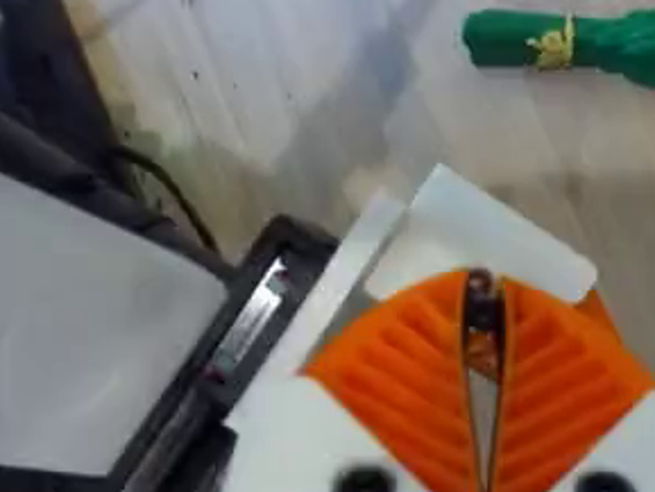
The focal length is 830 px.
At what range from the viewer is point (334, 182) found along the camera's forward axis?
398mm

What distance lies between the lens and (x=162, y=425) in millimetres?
210

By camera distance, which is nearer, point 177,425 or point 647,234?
point 177,425

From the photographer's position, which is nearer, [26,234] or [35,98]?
[26,234]

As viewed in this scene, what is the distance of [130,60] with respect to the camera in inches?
16.65

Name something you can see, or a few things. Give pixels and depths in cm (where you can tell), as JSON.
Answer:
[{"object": "green vegetable", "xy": [581, 41], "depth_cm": 34.5}, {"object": "screw", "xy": [479, 323]}]

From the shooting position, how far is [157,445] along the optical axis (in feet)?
0.693

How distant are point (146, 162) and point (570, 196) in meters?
0.203

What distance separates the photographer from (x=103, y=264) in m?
0.186

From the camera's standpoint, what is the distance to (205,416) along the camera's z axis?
0.703 feet

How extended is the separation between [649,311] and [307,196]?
169mm

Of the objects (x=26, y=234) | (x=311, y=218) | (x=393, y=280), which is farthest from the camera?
(x=311, y=218)

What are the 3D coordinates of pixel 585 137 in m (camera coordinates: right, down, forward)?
(0.117, -0.050, 0.364)

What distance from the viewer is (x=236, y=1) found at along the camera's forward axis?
1.333 ft

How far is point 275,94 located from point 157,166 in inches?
2.67

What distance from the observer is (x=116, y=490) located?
21.1 cm

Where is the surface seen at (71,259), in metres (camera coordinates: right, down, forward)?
(-0.052, 0.003, 0.181)

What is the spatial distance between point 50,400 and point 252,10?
260 millimetres
